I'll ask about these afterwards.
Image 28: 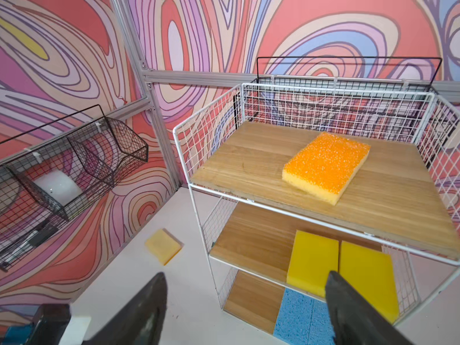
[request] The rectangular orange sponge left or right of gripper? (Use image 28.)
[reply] right
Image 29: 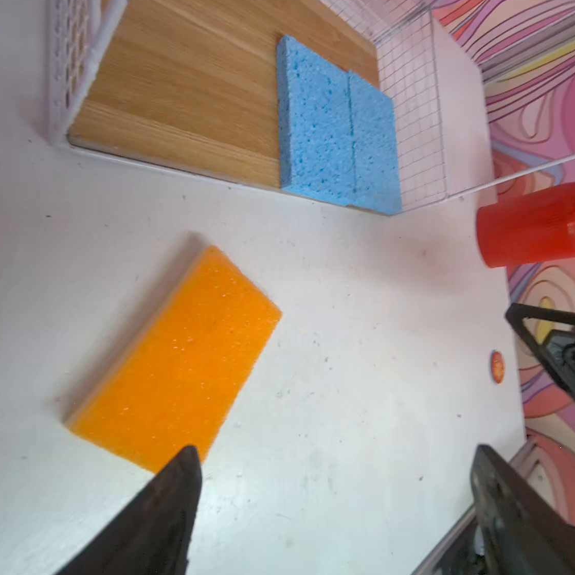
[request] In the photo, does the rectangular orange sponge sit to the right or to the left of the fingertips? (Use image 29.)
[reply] left
